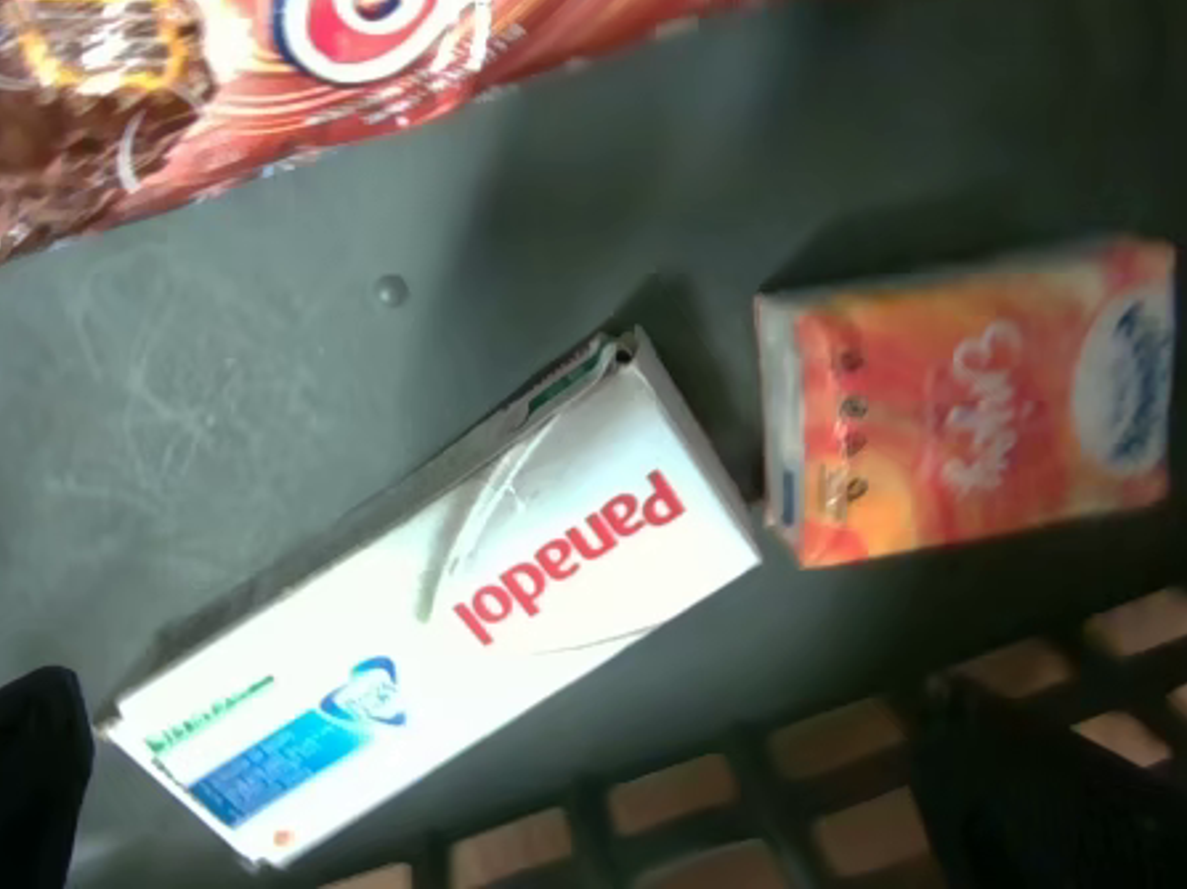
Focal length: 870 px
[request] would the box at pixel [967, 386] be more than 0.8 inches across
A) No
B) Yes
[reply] B
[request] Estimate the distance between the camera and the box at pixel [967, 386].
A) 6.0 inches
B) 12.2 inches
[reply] A
